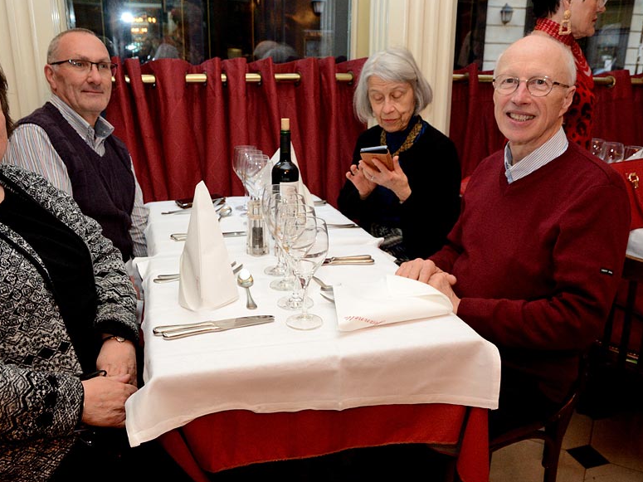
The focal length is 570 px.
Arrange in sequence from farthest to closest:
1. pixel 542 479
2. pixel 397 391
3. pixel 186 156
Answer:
1. pixel 186 156
2. pixel 542 479
3. pixel 397 391

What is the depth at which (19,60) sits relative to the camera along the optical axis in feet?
8.43

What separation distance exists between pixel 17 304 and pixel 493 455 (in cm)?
171

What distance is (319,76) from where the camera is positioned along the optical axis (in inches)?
120

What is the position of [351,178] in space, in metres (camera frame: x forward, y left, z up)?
(2.32, -0.12, 0.25)

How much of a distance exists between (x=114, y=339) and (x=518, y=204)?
3.76 ft

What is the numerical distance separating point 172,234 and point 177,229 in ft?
0.26

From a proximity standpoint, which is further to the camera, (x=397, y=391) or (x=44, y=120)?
(x=44, y=120)

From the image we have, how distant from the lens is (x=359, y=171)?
229cm

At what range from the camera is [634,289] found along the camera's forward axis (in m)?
1.64

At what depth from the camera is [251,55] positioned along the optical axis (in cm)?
326

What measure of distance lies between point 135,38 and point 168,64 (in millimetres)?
398

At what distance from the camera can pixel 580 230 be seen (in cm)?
137

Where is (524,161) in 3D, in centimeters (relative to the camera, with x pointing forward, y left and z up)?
(156, -55, 22)

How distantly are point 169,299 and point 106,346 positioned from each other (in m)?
0.25

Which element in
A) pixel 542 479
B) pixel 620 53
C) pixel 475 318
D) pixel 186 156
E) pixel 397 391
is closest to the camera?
pixel 397 391

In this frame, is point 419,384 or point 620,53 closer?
point 419,384

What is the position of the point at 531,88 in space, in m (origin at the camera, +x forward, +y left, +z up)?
(1.56, -0.57, 0.41)

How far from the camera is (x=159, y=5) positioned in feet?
9.94

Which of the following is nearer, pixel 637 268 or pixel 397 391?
pixel 397 391

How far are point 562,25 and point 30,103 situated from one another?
7.89ft

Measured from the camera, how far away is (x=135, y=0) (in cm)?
298

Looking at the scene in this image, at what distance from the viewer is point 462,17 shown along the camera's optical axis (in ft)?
11.8
